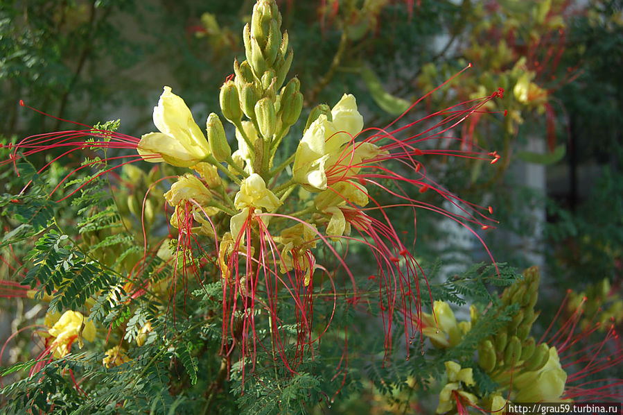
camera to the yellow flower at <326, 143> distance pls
22.7 centimeters

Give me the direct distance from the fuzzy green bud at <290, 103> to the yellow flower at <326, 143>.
2.1 centimeters

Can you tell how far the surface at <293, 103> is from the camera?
22.4 centimeters

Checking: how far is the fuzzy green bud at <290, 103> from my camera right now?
22.4 centimeters

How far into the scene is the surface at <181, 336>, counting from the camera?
22.0 centimeters

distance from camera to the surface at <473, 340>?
27.2 centimeters

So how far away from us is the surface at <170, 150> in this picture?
21.9 centimeters

